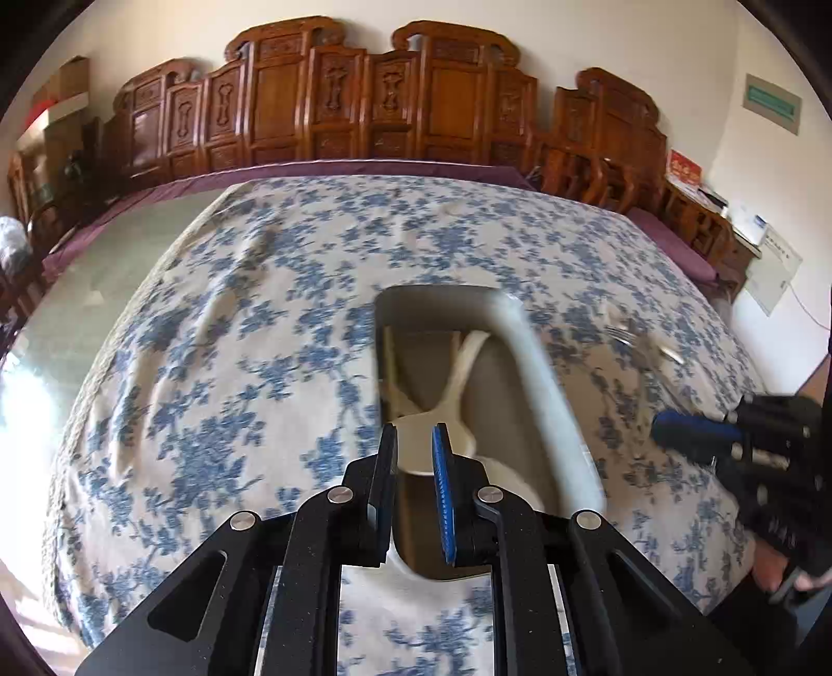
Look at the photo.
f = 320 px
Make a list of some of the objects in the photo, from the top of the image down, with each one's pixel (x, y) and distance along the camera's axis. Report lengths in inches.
1. gray plastic tray: [516, 410]; 9.7 in
2. beige spatula: [414, 432]; 7.8 in

